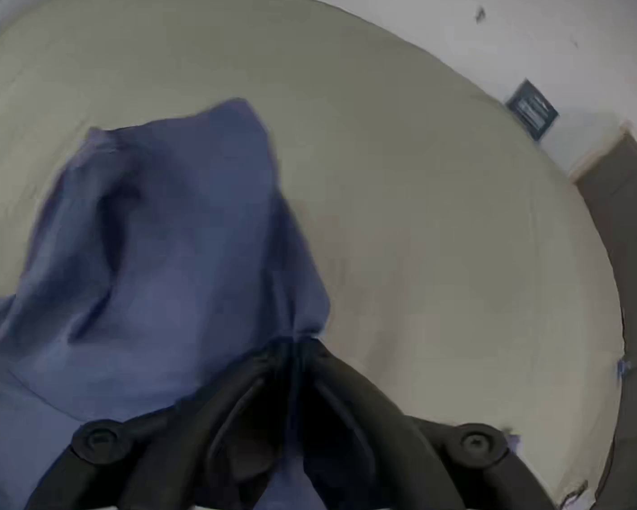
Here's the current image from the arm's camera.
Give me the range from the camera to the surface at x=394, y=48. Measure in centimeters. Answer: 37.6 cm.
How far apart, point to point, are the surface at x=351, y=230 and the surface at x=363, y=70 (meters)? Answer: My estimate is 0.246 m.
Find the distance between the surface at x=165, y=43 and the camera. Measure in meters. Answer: It's 0.183 m away.
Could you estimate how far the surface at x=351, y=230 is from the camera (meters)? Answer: It's roughly 0.166 m from the lens.
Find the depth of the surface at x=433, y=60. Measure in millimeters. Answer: The camera is 444 mm from the surface at x=433, y=60.
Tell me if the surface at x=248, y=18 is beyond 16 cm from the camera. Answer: Yes
